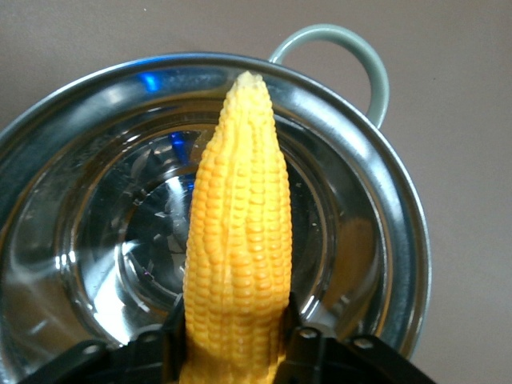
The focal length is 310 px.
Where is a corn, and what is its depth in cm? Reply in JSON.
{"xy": [238, 244], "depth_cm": 12.5}
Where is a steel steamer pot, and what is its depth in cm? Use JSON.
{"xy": [98, 162], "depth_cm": 18.5}
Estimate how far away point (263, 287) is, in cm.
12.9
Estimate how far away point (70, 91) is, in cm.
13.2
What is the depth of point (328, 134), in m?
0.160
